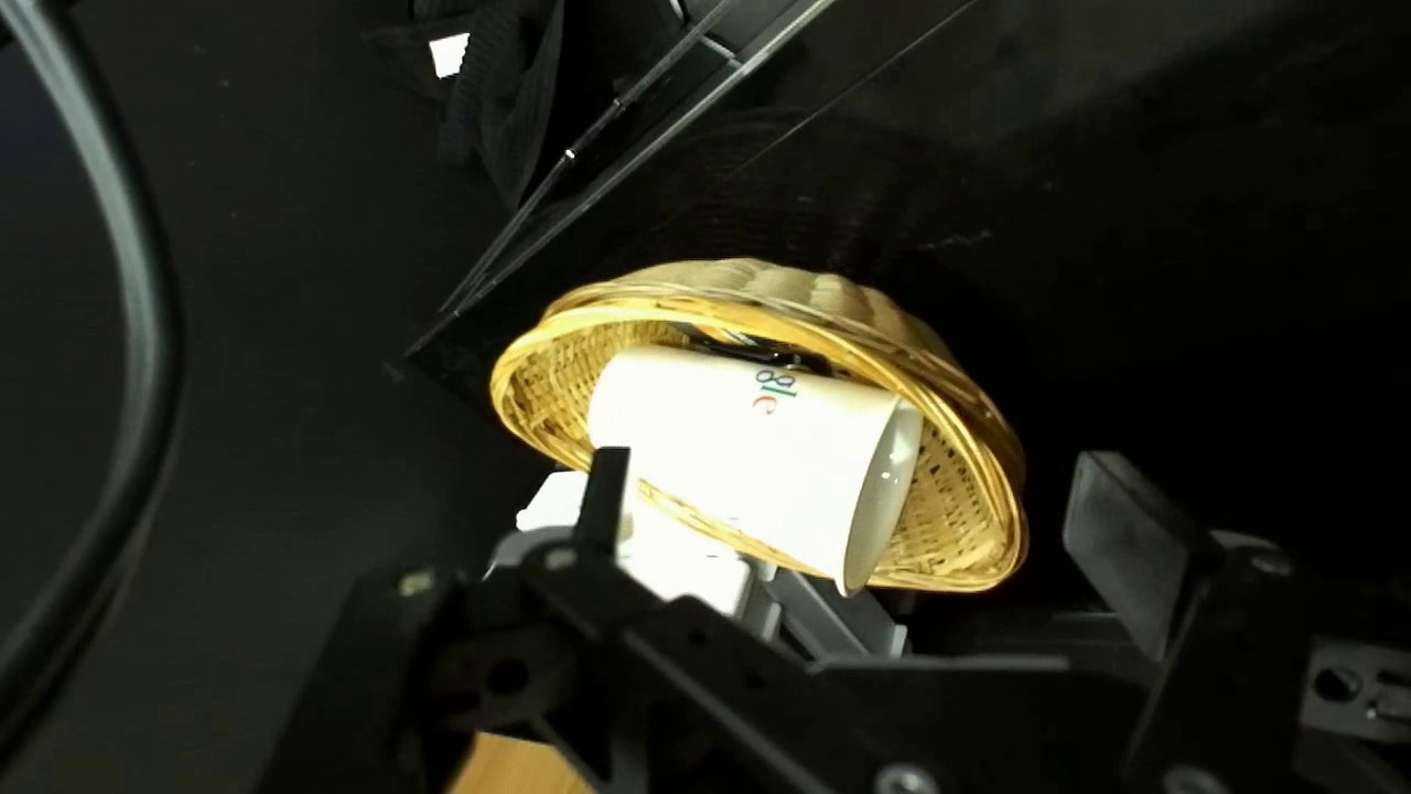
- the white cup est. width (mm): 69
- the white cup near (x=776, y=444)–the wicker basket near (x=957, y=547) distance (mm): 91
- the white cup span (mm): 142
